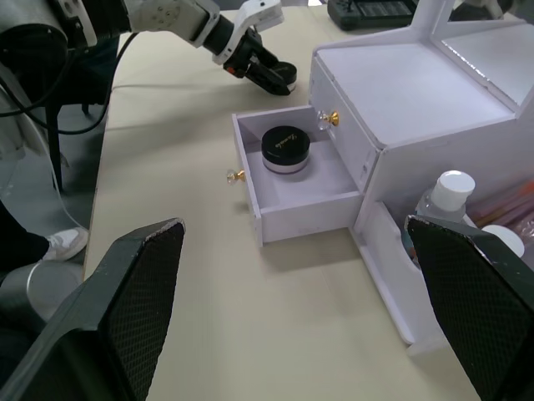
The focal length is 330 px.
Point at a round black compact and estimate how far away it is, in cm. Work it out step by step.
Location: (284, 144)
Edges: (285, 126), (285, 173)
Apparent size = 173 − 126 = 47 px
True size ≈ 5.3 cm
Depth = focal length × true size / apparent size = 330 × 5.3 / 47 = 37.2 cm
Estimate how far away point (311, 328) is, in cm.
26.8
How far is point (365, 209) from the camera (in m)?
0.284
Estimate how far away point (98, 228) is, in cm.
32.9
